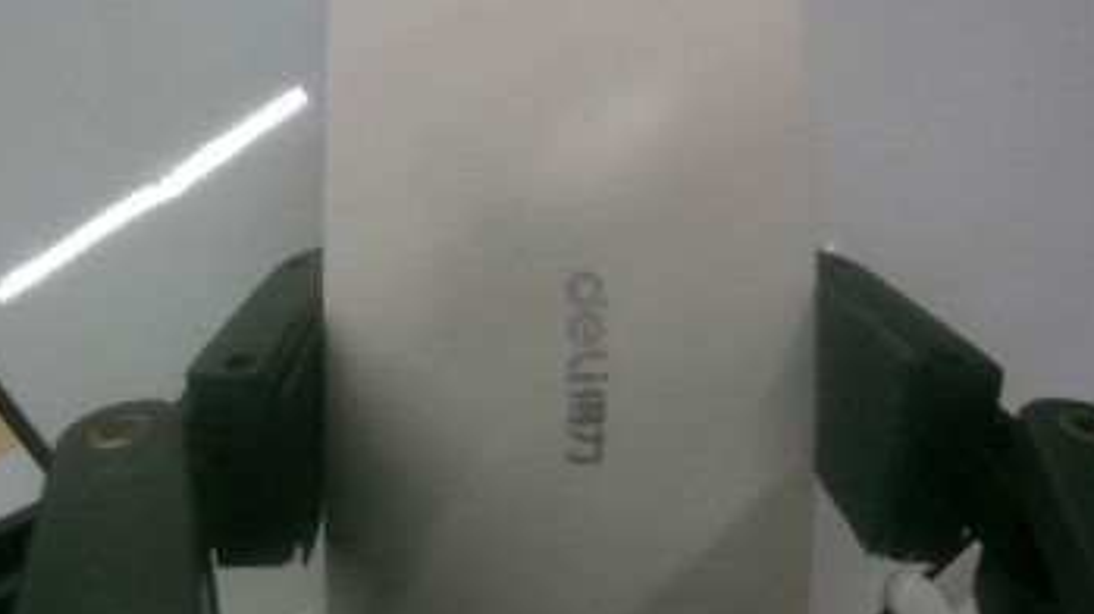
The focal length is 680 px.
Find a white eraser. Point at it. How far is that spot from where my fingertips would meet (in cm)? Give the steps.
Where the fingertips would meet: at (553, 293), depth ≈ 11.4 cm
White eraser: at (572, 186), depth ≈ 8.5 cm
Forward = object depth - fingertip depth = 8.5 - 11.4 = -2.9 cm
Right of the fingertips ≈ 0.0 cm
Down from the fingertips ≈ -1.5 cm
Straight-line distance = sqrt(forward^2 + right^2 + down^2) = sqrt((-2.9)^2 + 0.0^2 + (-1.5)^2) = 3.3 cm
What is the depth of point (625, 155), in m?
0.085
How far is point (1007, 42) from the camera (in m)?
0.190
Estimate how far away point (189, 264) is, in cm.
14.2
